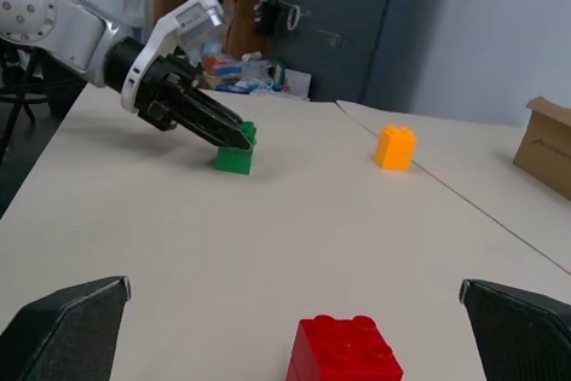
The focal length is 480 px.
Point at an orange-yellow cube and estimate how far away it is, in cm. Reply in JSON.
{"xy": [396, 150], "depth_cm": 50.7}
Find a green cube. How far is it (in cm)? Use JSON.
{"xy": [231, 160], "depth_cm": 41.4}
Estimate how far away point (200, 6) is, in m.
0.376
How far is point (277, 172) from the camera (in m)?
0.442
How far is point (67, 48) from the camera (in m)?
0.389
